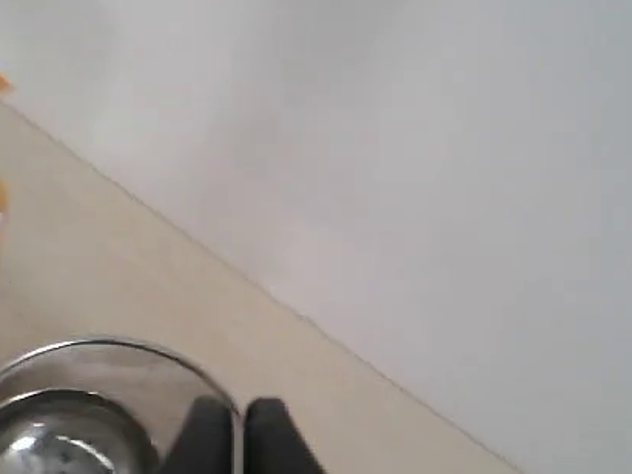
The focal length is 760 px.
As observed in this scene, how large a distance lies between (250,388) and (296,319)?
0.106m

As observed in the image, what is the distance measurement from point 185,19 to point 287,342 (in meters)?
0.309

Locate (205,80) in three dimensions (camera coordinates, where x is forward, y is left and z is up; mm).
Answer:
(661, 96, 137)

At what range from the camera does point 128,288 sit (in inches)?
27.65

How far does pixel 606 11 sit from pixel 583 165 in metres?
0.106

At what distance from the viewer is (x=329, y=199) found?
2.170 feet

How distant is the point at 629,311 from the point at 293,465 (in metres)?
0.548

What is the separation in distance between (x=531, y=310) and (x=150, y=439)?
31.5 centimetres

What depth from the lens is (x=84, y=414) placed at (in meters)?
0.522

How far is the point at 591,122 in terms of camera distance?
1.738 ft

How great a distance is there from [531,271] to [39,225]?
45.2 centimetres

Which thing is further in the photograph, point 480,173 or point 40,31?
point 40,31

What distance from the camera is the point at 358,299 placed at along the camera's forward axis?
701mm

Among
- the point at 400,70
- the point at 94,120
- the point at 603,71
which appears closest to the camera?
the point at 603,71

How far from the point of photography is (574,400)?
65.2 cm

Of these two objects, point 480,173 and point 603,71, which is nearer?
point 603,71

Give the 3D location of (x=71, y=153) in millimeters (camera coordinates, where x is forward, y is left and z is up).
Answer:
(816, 268, 92)

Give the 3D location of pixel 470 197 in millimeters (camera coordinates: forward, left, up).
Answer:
(599, -119, 30)

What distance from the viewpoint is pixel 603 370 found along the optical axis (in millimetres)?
623

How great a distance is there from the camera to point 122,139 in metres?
0.740

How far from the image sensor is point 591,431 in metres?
0.660

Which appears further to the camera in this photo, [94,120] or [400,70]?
[94,120]

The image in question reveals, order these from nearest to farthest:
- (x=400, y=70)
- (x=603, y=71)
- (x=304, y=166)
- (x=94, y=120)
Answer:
(x=603, y=71)
(x=400, y=70)
(x=304, y=166)
(x=94, y=120)
